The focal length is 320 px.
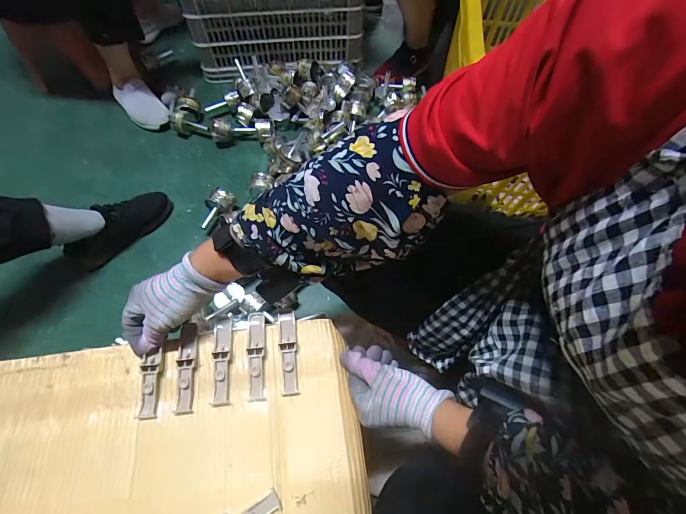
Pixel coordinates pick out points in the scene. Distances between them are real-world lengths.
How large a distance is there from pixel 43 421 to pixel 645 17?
59.2 centimetres

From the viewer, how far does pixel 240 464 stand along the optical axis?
13.50 inches

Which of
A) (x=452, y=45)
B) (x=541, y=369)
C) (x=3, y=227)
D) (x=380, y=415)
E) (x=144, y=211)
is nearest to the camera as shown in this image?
(x=541, y=369)

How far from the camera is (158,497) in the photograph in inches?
12.96

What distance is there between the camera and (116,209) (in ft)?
2.38

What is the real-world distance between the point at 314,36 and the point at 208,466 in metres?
1.09

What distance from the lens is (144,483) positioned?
0.34m

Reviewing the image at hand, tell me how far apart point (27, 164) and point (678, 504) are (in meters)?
1.43

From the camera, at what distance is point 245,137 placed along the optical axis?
2.974 feet

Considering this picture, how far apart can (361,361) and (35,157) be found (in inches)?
45.54

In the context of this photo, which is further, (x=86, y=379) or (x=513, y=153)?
(x=86, y=379)

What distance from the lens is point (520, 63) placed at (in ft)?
0.62

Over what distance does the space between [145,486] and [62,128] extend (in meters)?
1.06

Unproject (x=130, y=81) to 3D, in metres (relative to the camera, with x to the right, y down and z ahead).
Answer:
(-0.604, -0.499, 0.918)

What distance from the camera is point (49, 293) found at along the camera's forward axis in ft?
2.34

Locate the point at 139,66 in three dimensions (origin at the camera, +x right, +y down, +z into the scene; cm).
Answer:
(-60.0, -56.3, 95.6)

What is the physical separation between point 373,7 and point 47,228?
48.13 inches

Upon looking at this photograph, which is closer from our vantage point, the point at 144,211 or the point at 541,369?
the point at 541,369

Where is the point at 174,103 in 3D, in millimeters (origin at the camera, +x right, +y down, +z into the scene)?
(-483, -439, 926)

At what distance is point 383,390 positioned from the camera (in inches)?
13.71

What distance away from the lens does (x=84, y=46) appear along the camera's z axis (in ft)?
2.82

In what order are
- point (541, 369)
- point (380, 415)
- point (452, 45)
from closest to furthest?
point (541, 369) < point (380, 415) < point (452, 45)

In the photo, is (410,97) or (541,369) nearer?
(541,369)
